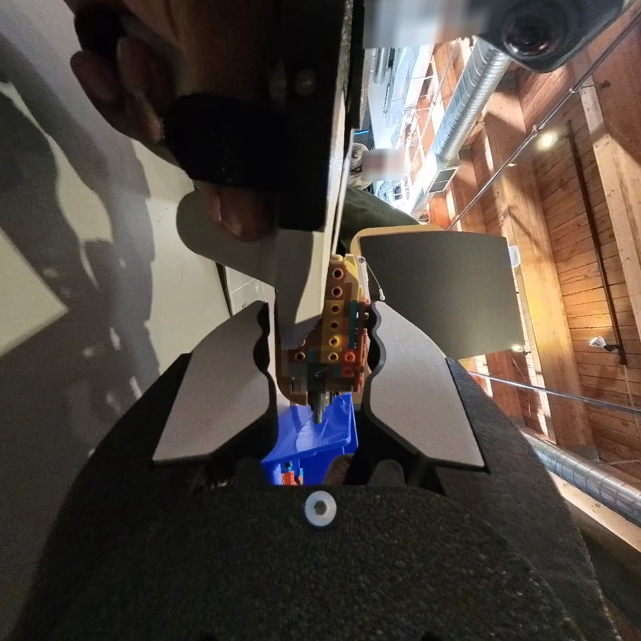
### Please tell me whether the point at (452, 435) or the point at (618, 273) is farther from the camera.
The point at (618, 273).

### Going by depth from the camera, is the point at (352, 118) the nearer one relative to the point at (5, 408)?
No.

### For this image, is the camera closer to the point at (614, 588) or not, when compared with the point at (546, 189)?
Yes.

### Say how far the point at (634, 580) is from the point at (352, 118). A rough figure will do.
3.4 m.

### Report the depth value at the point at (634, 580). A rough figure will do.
1.9 m.

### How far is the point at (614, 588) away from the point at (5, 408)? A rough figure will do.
3.3 m.

